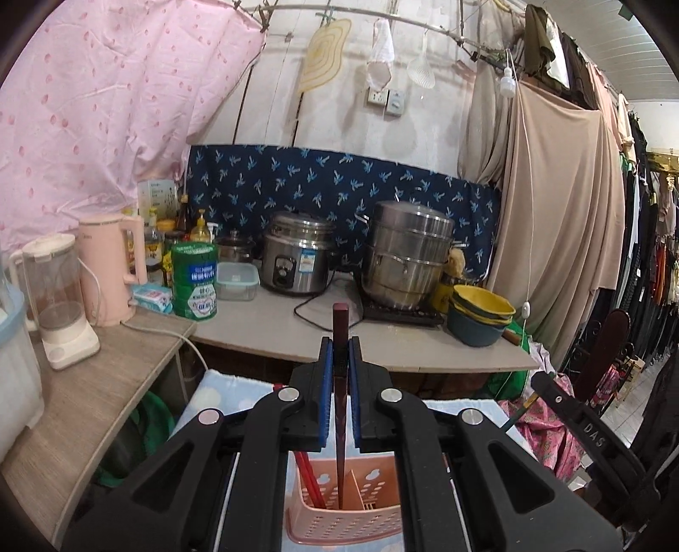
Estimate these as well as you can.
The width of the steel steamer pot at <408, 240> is twenty-six centimetres.
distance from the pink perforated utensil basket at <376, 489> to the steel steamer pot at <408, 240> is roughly sixty-three centimetres
